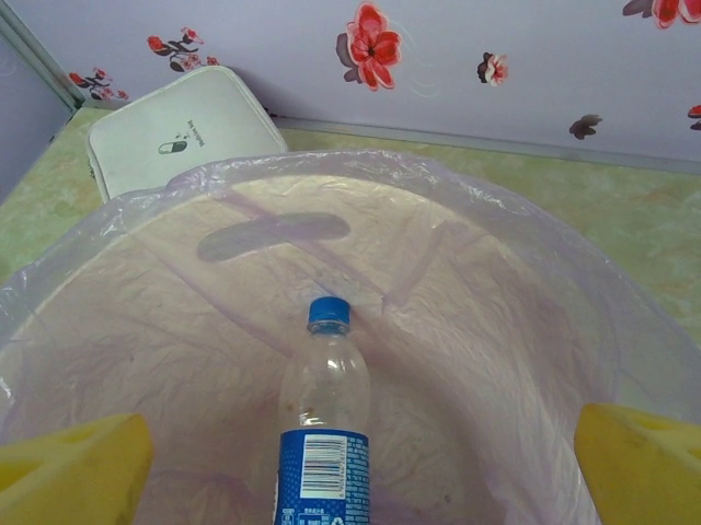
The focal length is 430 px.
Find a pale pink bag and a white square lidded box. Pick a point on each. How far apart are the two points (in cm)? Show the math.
Pale pink bag: pixel (526, 284), depth ≈ 18.3 cm
White square lidded box: pixel (181, 131), depth ≈ 55.7 cm
Difference across the image ≈ 35.1 cm
Depth difference = 55.7 - 18.3 = 37.4 cm
Distance = √(difference across the image² + depth difference²) = √(35.1² + 37.4²) = 51.3 cm
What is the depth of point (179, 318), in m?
0.266
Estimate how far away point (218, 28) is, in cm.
59.0
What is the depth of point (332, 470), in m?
0.238
